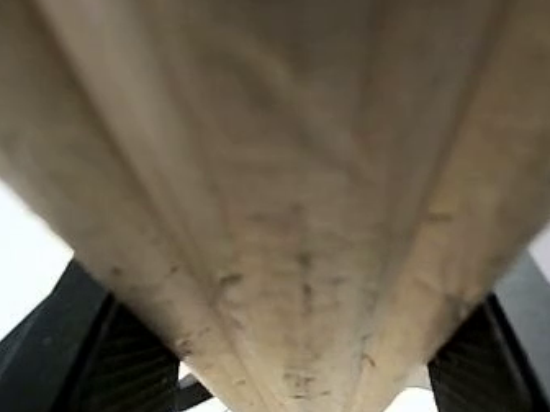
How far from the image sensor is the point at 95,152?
47 millimetres

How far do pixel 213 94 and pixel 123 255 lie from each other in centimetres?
2.7

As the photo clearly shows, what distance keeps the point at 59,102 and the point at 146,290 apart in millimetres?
30

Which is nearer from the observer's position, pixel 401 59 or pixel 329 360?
pixel 401 59

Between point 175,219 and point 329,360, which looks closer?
point 175,219

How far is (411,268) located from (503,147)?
0.020 metres

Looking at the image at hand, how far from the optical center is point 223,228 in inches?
2.12

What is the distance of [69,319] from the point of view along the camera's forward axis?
6.4cm

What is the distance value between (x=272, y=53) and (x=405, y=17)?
0.010 metres

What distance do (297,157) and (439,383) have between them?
54mm

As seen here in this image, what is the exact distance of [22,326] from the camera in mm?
65

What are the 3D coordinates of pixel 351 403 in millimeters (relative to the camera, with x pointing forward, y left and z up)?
(96, -14, -37)

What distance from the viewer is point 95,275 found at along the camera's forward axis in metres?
0.063

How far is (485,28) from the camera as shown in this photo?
3.6cm

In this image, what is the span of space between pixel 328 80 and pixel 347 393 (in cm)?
6.8

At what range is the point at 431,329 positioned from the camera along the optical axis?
6.9 centimetres

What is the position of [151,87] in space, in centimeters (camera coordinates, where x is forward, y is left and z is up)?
(4.1, 1.0, 1.0)

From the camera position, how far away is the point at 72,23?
3.8 cm

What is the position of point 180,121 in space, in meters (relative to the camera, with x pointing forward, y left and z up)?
(0.043, 0.008, 0.007)

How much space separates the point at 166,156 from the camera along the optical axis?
46 mm
